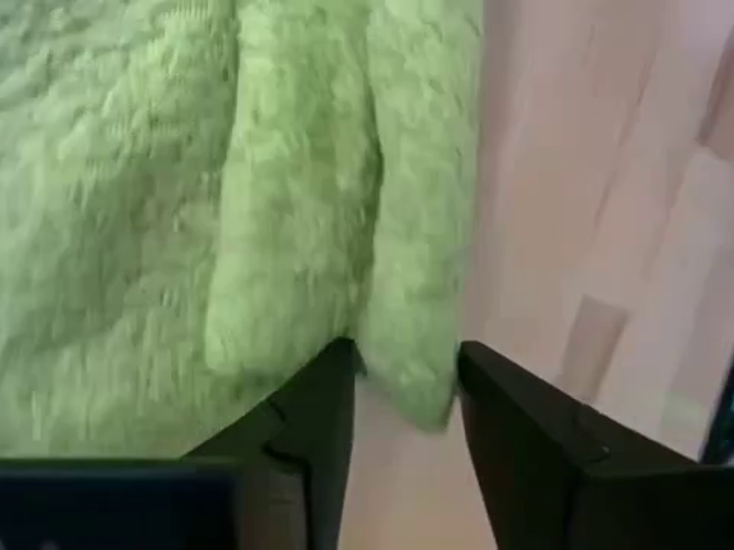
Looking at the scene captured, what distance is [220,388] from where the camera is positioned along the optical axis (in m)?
0.102

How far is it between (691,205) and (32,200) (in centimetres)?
22.3

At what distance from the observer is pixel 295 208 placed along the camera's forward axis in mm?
102

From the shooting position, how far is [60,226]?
3.36 inches

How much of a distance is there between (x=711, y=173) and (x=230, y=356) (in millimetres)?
209

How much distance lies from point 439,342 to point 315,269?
31 mm

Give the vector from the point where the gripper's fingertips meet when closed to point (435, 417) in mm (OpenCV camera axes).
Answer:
(4, 12, 1)

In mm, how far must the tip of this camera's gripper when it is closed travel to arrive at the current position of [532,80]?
88

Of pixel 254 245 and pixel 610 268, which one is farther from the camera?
pixel 610 268

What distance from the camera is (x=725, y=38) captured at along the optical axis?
0.626 ft

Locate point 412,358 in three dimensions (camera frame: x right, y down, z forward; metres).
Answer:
(0.010, 0.018, 0.104)

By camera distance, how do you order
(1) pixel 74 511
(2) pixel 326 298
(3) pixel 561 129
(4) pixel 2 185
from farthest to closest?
(3) pixel 561 129 > (2) pixel 326 298 > (4) pixel 2 185 > (1) pixel 74 511

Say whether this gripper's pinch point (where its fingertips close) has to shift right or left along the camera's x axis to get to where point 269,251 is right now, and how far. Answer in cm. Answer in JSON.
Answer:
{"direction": "left", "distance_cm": 3.1}

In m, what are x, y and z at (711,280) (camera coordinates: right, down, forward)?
(0.156, 0.002, 0.221)

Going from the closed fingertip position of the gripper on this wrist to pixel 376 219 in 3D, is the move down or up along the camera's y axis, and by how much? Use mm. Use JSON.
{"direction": "up", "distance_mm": 32}

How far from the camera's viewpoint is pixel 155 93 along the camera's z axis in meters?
0.088

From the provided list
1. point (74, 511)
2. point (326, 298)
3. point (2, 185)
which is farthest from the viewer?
point (326, 298)

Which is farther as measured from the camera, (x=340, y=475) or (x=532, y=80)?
(x=532, y=80)

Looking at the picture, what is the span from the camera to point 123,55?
0.086 metres

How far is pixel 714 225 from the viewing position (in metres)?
0.214

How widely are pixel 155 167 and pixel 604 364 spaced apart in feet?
0.554

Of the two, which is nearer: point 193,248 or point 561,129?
point 193,248

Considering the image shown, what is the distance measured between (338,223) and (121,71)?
0.160ft

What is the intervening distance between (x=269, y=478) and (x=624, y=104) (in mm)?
171

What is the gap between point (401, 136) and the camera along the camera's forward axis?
104mm

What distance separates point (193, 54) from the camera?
91 mm

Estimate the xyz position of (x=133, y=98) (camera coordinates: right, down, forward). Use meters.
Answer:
(-0.041, -0.031, 0.087)
